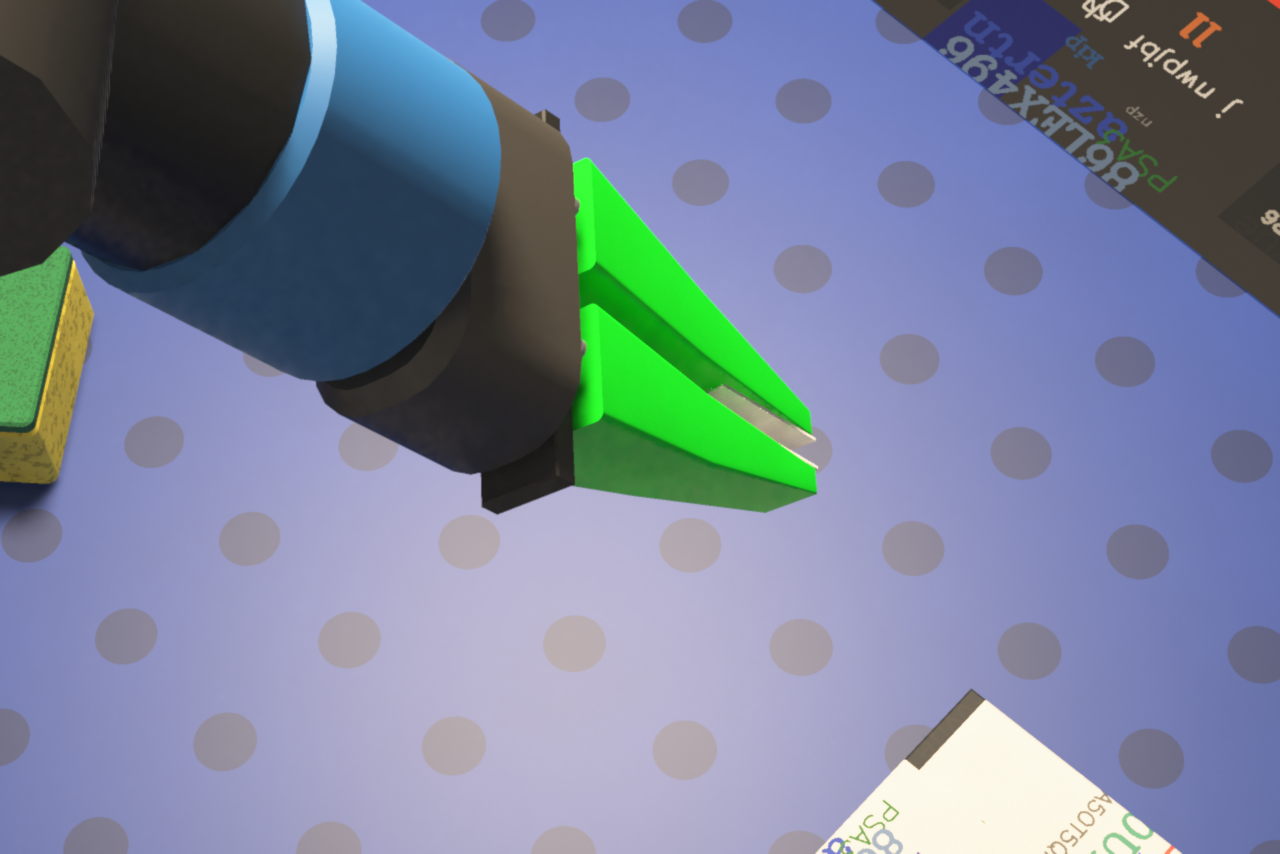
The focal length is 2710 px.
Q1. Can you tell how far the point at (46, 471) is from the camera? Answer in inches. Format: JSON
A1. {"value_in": 35.9}

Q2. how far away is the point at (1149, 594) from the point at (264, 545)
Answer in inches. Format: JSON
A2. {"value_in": 11.5}

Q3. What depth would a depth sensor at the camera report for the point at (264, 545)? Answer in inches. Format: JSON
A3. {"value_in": 35.6}

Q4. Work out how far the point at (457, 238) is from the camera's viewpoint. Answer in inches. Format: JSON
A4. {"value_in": 20.0}

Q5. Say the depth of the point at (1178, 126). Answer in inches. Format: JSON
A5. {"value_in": 71.9}

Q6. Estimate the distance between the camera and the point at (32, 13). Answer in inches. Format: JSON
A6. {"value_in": 16.3}

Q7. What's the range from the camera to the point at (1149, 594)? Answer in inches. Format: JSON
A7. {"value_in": 34.8}

